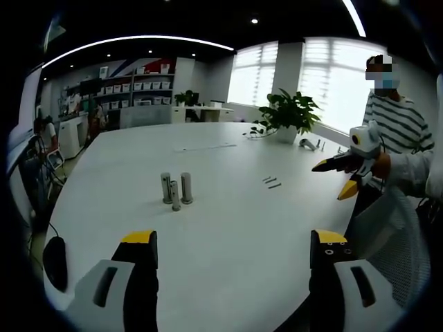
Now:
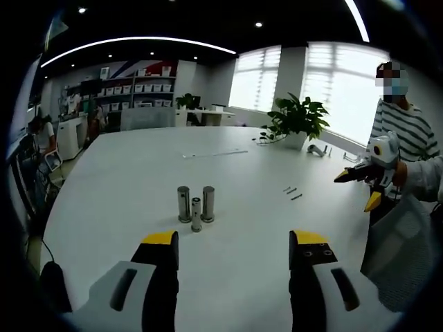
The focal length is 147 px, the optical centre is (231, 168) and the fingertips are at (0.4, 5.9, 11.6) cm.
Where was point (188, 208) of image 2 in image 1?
[170, 191]
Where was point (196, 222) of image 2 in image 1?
[175, 202]
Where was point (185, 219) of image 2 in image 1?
[167, 201]
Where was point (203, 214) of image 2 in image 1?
[183, 197]
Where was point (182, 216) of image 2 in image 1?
[165, 198]
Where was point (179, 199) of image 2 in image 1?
[162, 184]
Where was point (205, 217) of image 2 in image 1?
[185, 199]
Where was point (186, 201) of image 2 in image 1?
[168, 185]
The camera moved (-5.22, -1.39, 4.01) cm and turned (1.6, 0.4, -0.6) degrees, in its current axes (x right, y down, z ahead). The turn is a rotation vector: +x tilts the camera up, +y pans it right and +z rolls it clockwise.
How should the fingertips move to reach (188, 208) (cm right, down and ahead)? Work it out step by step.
In image 1: (170, 191)
Lens distortion: too large to triangulate
Depth by eye ~ 23.2 cm
Right of the camera ~ -7.2 cm
Down from the camera ~ 6.7 cm
From the fingertips = (right, down, depth) - fingertips = (-7.2, 6.7, 23.2) - (0.4, 5.9, 11.6) = (-7.6, 0.8, 11.6) cm
Between the fingers? no
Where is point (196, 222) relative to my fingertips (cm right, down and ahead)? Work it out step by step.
In image 1: (175, 202)
Lens distortion: too large to triangulate
Depth by eye ~ 21.4 cm
Right of the camera ~ -5.6 cm
Down from the camera ~ 8.5 cm
From the fingertips = (right, down, depth) - fingertips = (-5.6, 8.5, 21.4) - (0.4, 5.9, 11.6) = (-6.0, 2.6, 9.8) cm
Between the fingers? no
